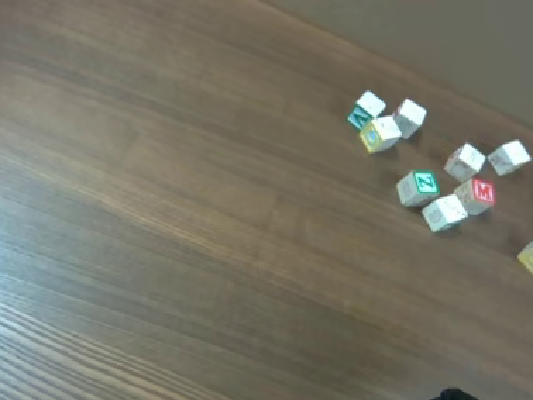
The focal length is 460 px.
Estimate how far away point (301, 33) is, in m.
0.61
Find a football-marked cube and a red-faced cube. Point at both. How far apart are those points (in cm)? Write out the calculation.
Football-marked cube: pixel (370, 104), depth ≈ 54.6 cm
Red-faced cube: pixel (475, 192), depth ≈ 53.2 cm
Offset in the image plane ≈ 16.0 cm
Depth offset = 54.6 - 53.2 = 1.4 cm
Straight-line distance = √(offset in the image plane² + depth offset²) = √(16.0² + 1.4²) = 16.1 cm
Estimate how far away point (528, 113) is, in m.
0.64
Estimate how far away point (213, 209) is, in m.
0.47
